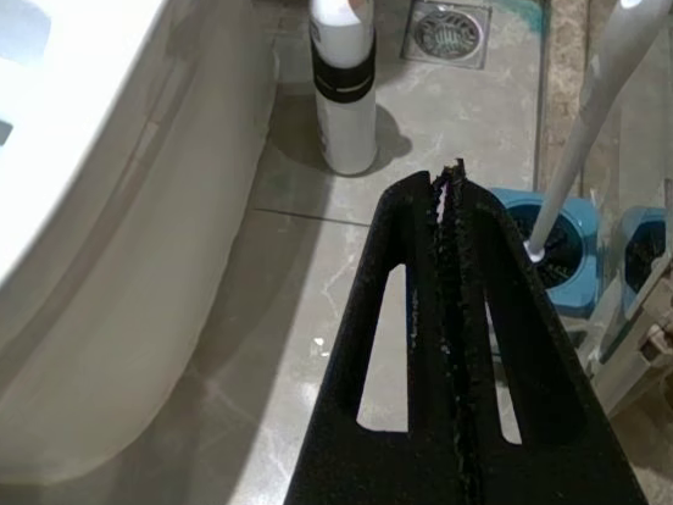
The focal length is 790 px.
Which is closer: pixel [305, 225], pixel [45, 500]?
pixel [45, 500]
